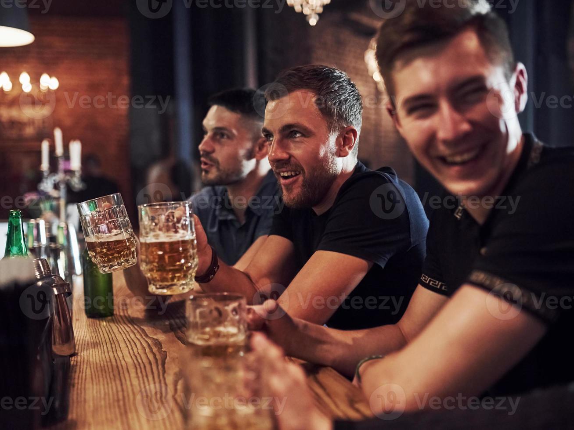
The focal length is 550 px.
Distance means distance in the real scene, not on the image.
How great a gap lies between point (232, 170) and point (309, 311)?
1.32 metres

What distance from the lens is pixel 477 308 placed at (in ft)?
2.49

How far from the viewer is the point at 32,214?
305 centimetres

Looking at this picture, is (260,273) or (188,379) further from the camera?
(260,273)

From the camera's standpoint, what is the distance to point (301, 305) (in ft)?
4.54

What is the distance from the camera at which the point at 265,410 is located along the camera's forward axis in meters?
0.65

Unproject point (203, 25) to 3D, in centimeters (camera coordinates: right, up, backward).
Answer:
(-82, 186, -543)

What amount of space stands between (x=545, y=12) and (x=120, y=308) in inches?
112

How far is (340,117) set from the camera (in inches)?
69.4

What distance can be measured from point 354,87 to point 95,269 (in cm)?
99

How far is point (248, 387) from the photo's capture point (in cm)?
66

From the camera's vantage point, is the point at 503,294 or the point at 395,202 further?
the point at 395,202

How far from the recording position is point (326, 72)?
174 centimetres

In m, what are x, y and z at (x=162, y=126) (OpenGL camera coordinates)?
(-1.24, 0.88, -5.55)

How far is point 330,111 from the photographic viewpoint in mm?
1741

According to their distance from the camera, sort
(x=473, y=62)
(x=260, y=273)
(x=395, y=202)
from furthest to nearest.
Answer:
(x=260, y=273) > (x=395, y=202) > (x=473, y=62)

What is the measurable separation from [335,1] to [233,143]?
16.7 ft

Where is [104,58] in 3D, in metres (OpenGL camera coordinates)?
(-2.67, 2.30, -8.18)

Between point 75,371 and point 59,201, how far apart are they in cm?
274

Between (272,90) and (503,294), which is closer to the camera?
(503,294)

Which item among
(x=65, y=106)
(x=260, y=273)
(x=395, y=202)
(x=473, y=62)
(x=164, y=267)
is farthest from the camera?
(x=65, y=106)

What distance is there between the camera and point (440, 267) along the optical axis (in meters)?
1.15

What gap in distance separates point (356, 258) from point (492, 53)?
688 mm
